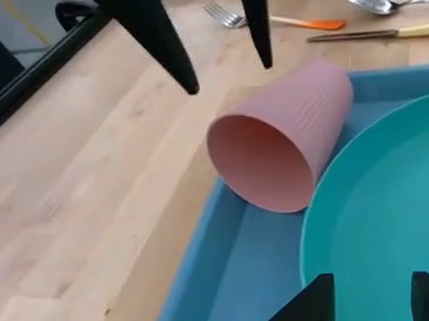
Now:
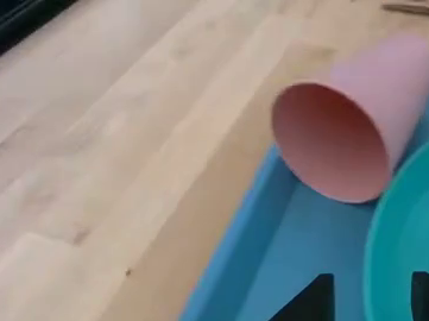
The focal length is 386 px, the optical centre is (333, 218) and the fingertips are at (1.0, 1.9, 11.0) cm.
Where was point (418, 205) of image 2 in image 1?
[344, 203]
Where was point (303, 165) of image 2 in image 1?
[243, 187]
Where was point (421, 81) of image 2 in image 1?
[333, 97]
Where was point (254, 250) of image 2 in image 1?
[212, 267]
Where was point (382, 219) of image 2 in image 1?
[307, 219]
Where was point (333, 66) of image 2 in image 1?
[254, 98]
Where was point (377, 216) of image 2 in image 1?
[302, 217]
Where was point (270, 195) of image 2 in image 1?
[221, 218]
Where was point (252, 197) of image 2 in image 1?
[204, 223]
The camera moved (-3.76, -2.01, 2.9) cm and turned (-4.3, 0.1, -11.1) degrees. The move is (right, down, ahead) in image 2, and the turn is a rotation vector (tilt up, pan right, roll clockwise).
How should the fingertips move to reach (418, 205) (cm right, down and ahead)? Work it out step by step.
Same point in image 1: (344, 203)
Lens distortion: small
Corrected for the turn = (344, 203) rotated by (4.3, -0.1, 11.1) degrees = (349, 176)
Shift in x = 349 - 418 = -69 px
Pixels from centre = 349 - 333 = 16 px
Depth = (focal length · move right - pixels from centre · move ahead) / shift = (386 · (-3.76) - 16 · 2.9) / (-69) = (-1451.36 - 46.4) / (-69) = -1497.76 / (-69) = 21.7 cm
Right of the camera = (x - centre x) · depth / focal length = (418 - 333) · 21.7 / 386 = 4.8 cm
Down from the camera = (y - centre y) · depth / focal length = (205 - 218) · 21.7 / 386 = -0.7 cm
Offset = (right, down, depth) - fingertips = (4.8, -0.7, 21.7) - (1.0, 1.9, 11.0) = (3.8, -2.6, 10.7) cm
Between the fingers? no
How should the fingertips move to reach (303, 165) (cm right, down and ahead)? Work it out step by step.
Same point in image 1: (243, 187)
Lens distortion: small
Corrected for the turn = (243, 187) rotated by (4.3, -0.1, 11.1) degrees = (252, 141)
Shift in x = 252 - 303 = -51 px
Pixels from centre = 252 - 333 = -81 px
Depth = (focal length · move right - pixels from centre · move ahead) / shift = (386 · (-3.76) - (-81) · 2.9) / (-51) = (-1451.36 - (-234.9)) / (-51) = -1216.46 / (-51) = 23.9 cm
Right of the camera = (x - centre x) · depth / focal length = (303 - 333) · 23.9 / 386 = -1.9 cm
Down from the camera = (y - centre y) · depth / focal length = (165 - 218) · 23.9 / 386 = -3.3 cm
Offset = (right, down, depth) - fingertips = (-1.9, -3.3, 23.9) - (1.0, 1.9, 11.0) = (-2.9, -5.2, 12.9) cm
Between the fingers? no
